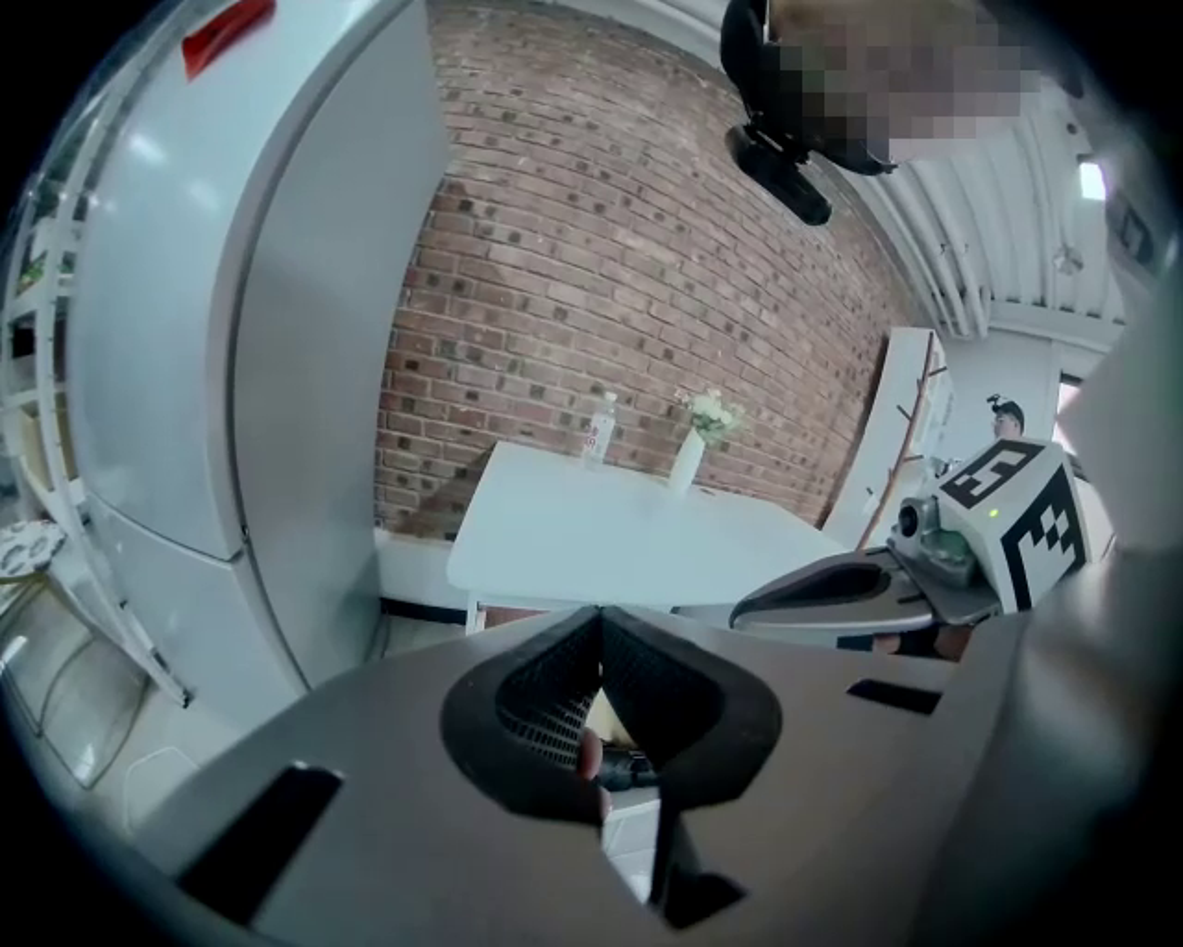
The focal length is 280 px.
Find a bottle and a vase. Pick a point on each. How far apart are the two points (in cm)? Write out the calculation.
Bottle: pixel (601, 426), depth ≈ 73.2 cm
Vase: pixel (692, 448), depth ≈ 80.0 cm
Difference across the image ≈ 27.6 cm
Depth difference = 80.0 - 73.2 = 6.8 cm
Straight-line distance = sqrt(difference across the image^2 + depth difference^2) = sqrt(27.6^2 + 6.8^2) = 28.4 cm
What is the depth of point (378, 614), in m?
0.781
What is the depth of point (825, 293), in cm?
89.2
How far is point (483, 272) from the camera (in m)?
0.624
